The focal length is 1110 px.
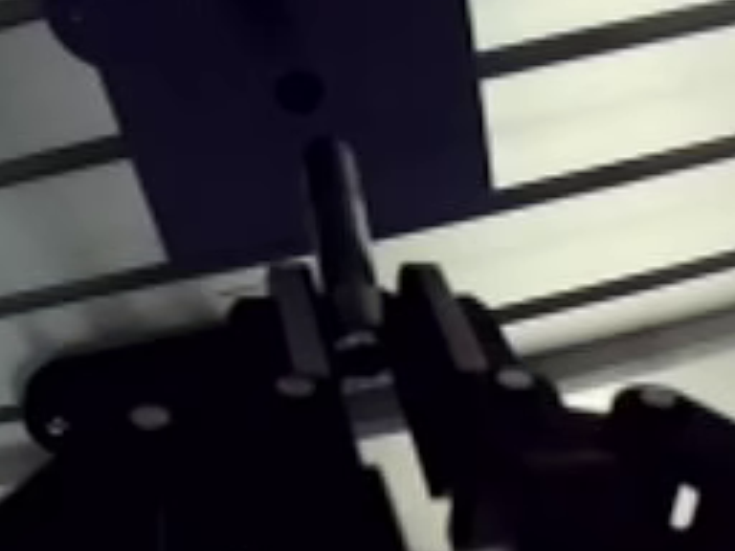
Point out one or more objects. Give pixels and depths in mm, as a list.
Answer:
- dark block (285, 10): 205 mm

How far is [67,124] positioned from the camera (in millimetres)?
295

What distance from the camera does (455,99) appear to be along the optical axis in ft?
0.736

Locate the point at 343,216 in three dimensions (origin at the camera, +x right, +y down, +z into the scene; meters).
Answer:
(-0.004, -0.010, 0.190)

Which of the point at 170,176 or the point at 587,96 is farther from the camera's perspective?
the point at 587,96

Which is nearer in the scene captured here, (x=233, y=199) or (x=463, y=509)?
(x=463, y=509)

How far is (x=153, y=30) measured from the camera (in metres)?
0.203

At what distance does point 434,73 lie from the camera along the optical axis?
0.220 m

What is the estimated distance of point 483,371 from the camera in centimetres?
14.9

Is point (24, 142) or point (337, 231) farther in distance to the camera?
point (24, 142)

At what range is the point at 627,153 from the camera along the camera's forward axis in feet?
1.090

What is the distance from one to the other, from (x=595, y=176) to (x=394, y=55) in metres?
0.142

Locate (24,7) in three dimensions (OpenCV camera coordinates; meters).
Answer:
(-0.089, -0.070, 0.273)

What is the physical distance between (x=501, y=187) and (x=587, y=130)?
0.033 meters

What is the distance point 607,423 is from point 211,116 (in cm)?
11.3

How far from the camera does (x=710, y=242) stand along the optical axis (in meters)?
0.363

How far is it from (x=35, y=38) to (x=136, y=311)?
104 mm

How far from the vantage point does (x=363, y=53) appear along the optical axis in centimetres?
21.4
